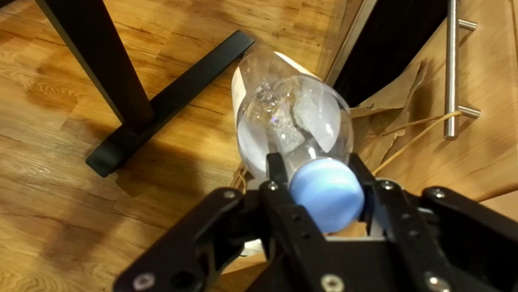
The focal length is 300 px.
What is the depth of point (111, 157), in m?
0.808
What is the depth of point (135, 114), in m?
0.770
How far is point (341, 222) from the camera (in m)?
0.140
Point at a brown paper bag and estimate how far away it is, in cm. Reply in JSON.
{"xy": [390, 99], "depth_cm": 42.6}
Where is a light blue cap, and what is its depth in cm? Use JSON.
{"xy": [327, 197], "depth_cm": 13.4}
